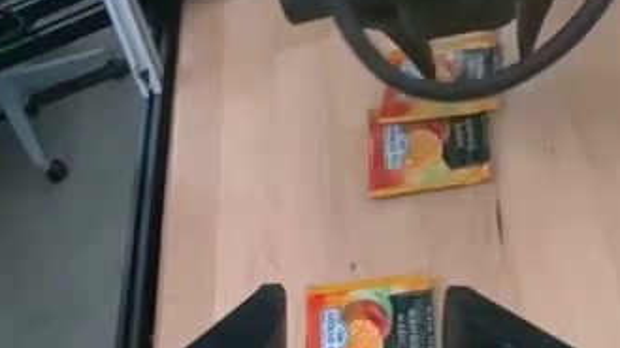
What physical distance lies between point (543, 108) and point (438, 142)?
0.064 m

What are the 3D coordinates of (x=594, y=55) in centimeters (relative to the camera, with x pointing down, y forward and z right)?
(-7.0, 36.7, 16.9)

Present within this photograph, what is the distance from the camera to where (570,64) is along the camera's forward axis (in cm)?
37.2

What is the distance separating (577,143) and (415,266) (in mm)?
114

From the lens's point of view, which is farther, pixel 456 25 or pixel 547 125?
pixel 547 125

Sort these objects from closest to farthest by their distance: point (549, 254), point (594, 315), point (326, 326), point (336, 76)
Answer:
point (594, 315) < point (549, 254) < point (326, 326) < point (336, 76)

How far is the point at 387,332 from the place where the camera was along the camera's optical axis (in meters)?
0.332

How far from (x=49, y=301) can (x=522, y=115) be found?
156.4 cm

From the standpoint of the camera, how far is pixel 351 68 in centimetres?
44.3

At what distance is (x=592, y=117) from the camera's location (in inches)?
13.73

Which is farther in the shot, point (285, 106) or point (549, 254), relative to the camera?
point (285, 106)

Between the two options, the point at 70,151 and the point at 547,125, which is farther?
the point at 70,151

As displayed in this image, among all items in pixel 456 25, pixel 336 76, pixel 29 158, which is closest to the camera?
pixel 456 25

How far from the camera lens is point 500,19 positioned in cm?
26.3

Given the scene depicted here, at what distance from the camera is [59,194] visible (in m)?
1.822

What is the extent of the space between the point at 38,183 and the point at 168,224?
161.4 cm

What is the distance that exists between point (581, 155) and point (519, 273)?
0.077 meters

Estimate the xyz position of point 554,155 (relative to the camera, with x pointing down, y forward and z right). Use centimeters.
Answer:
(-1.0, 34.7, 13.9)

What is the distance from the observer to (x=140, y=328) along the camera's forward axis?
0.406m

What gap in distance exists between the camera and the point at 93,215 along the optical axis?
5.645 ft

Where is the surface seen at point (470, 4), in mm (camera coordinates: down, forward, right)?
(-69, 254, 65)

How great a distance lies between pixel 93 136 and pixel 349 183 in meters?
1.644

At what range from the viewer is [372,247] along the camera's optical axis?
0.366 meters
